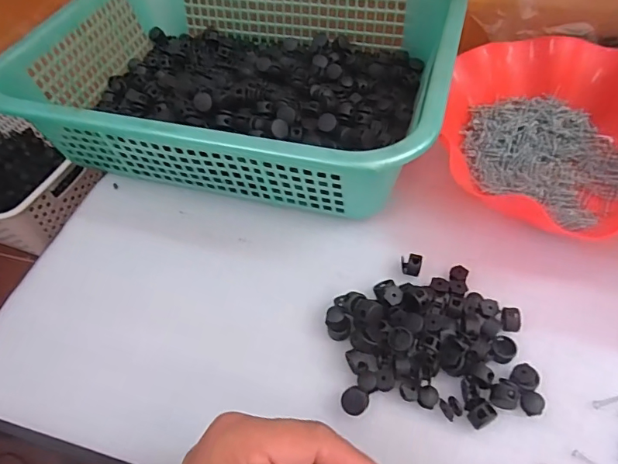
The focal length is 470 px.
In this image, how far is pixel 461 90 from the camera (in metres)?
0.44

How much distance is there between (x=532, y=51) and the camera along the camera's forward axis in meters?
0.44

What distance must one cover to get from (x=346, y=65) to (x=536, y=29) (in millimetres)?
186

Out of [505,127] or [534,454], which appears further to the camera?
[505,127]

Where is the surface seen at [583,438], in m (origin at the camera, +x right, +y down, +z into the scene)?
(0.169, 0.126, 0.289)

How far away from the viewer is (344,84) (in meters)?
0.47

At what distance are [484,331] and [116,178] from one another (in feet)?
1.14

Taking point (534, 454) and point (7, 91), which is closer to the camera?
point (534, 454)

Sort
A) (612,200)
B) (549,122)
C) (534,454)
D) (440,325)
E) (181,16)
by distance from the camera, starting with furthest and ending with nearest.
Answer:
(181,16) → (549,122) → (612,200) → (440,325) → (534,454)

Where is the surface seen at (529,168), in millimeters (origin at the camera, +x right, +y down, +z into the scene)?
(194, -56, 411)

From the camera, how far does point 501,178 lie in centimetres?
40.8

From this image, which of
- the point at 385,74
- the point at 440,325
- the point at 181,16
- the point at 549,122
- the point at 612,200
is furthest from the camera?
the point at 181,16

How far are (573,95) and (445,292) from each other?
0.24 meters

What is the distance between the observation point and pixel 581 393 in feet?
1.00

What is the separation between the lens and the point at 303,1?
52.7 cm

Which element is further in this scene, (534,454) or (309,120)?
(309,120)

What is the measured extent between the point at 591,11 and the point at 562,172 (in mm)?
148

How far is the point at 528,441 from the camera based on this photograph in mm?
292

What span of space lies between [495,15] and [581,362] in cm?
36.1

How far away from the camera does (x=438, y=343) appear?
1.050 feet

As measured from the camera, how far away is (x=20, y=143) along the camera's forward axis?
770mm

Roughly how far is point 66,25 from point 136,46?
0.10 m

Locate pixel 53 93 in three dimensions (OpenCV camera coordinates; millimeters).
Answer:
(-252, -137, 463)
